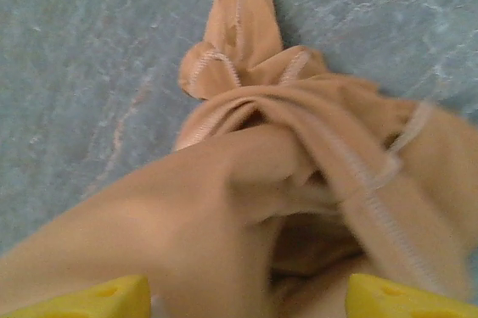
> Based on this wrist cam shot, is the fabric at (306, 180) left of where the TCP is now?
no
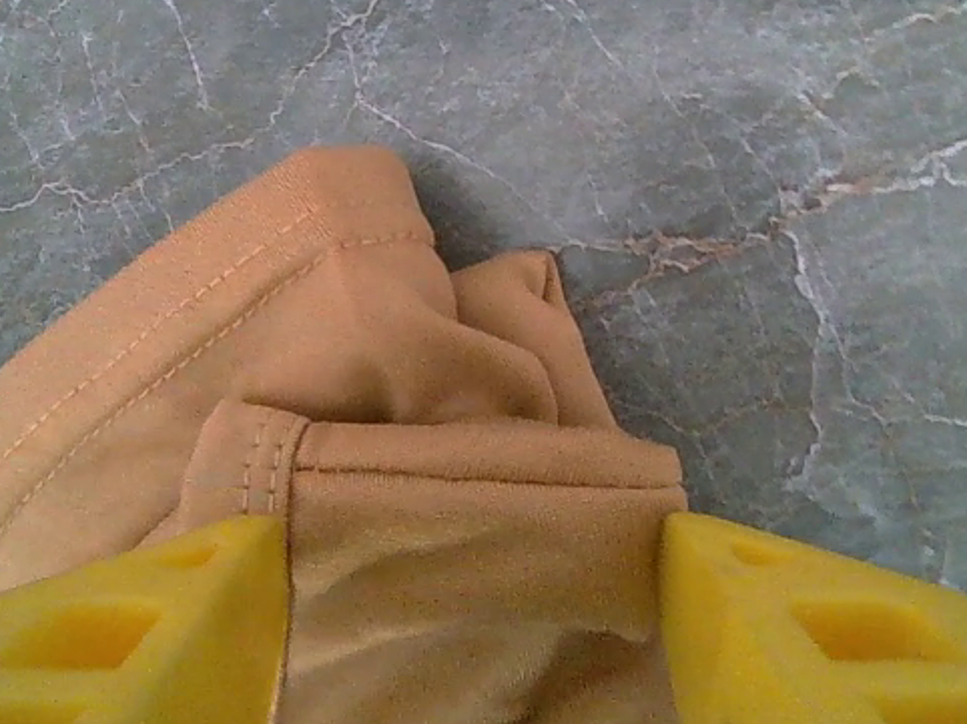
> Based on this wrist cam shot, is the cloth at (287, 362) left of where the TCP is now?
yes
